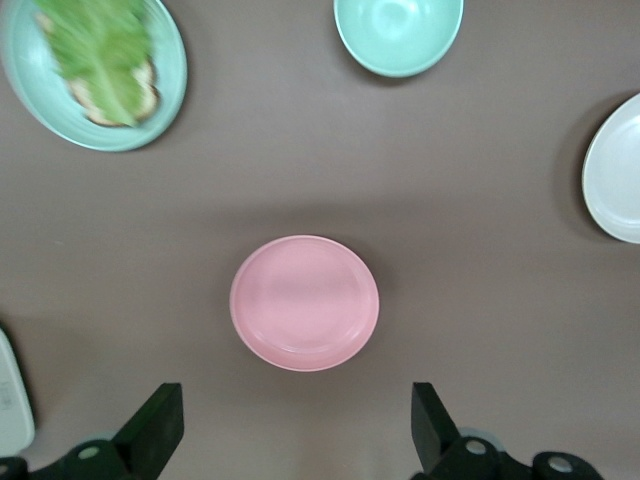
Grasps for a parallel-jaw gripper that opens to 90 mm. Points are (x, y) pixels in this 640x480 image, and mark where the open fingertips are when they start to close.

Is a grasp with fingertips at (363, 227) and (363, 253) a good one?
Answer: No

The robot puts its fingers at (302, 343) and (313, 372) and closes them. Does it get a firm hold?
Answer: Yes

